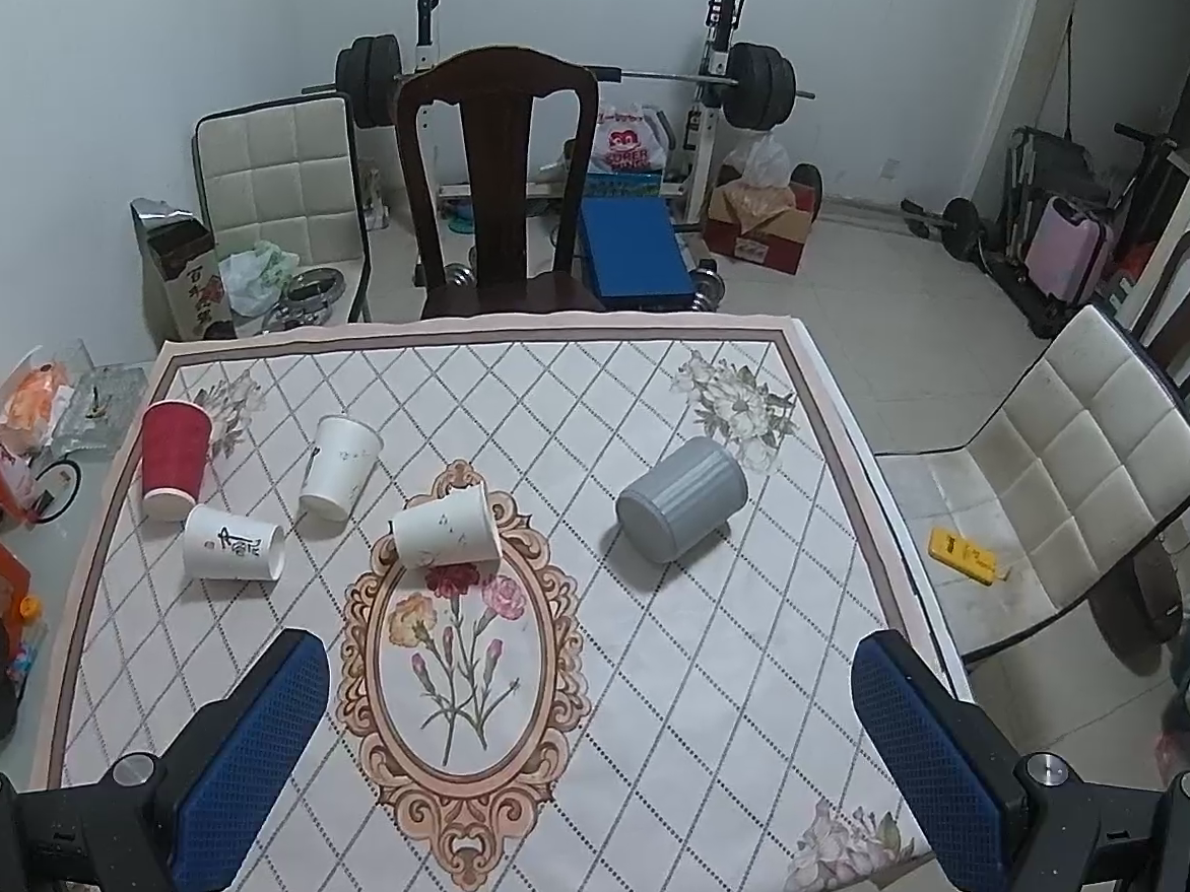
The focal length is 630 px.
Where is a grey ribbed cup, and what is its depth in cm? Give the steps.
Location: (693, 491)
Edge pixels: (631, 540), (734, 458)
Size in the image = √((734 − 631)² + (540 − 458)²) = 132 px
True size ≈ 12.0 cm
Depth = focal length × true size ÷ size in the image = 630 × 12.0 ÷ 132 = 57.3 cm
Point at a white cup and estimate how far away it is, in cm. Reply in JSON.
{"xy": [343, 446], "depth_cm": 56.5}
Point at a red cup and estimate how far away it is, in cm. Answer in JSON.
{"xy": [175, 427], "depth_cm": 55.2}
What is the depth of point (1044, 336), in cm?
213.8
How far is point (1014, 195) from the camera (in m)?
2.264
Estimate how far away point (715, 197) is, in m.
2.104
